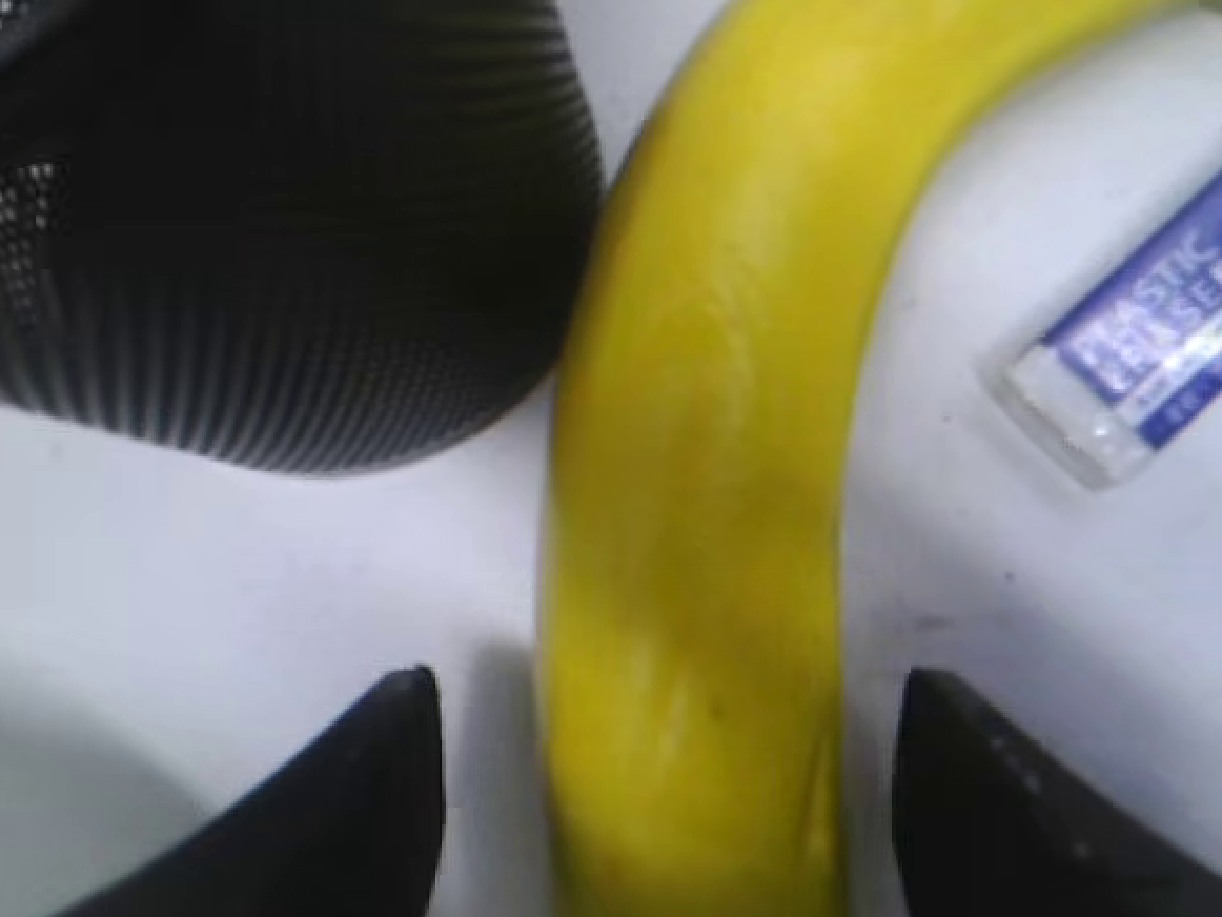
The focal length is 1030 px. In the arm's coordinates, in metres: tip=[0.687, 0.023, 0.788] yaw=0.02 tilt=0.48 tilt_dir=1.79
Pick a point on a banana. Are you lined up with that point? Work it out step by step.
Banana: pixel (705, 528)
Where the gripper would land: (665, 772)
Offset right in the picture ≈ 0.006 m
Offset up in the picture ≈ 0.028 m
Picture right, in the arm's axes = (cos(yaw), sin(yaw)) = (cos(0.02), sin(0.02)) = (1.000, 0.020)
Picture up, in the arm's axes = (-sin(yaw), cos(yaw)) = (-0.020, 1.000)
Move = offset right · picture right + offset up · picture up = 0.006 · (1.000, 0.020) + 0.028 · (-0.020, 1.000) = (0.005, 0.028) m
Target = tip + move = (0.687, 0.023) + (0.005, 0.028) = (0.692, 0.051) m
Distance to move = √(0.005² + 0.028²) = 0.028 m
Lined up (within 0.02 m)? 0.028 ≥ 0.02, so no
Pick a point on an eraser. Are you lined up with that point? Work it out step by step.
Eraser: pixel (1166, 310)
Where the gripper would land: (665, 772)
Offset right in the picture ≈ 0.062 m
Offset up in the picture ≈ 0.057 m
Picture right, in the arm's axes = (cos(yaw), sin(yaw)) = (cos(0.02), sin(0.02)) = (1.000, 0.020)
Picture up, in the arm's axes = (-sin(yaw), cos(yaw)) = (-0.020, 1.000)
Move = offset right · picture right + offset up · picture up = 0.062 · (1.000, 0.020) + 0.057 · (-0.020, 1.000) = (0.061, 0.058) m
Target = tip + move = (0.687, 0.023) + (0.061, 0.058) = (0.748, 0.081) m
Distance to move = √(0.061² + 0.058²) = 0.084 m
Lined up (within 0.02 m)? 0.084 ≥ 0.02, so no
